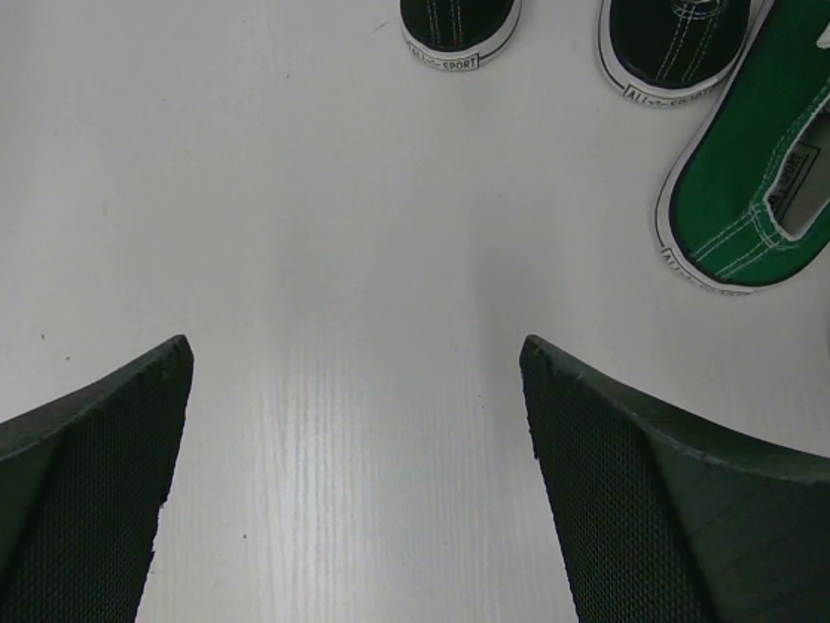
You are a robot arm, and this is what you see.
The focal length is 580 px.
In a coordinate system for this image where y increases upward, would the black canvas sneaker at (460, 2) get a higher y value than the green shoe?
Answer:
yes
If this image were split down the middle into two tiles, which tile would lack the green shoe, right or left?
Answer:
left
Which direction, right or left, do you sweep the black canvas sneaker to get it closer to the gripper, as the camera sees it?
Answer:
left
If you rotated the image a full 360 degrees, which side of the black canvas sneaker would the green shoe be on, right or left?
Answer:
right
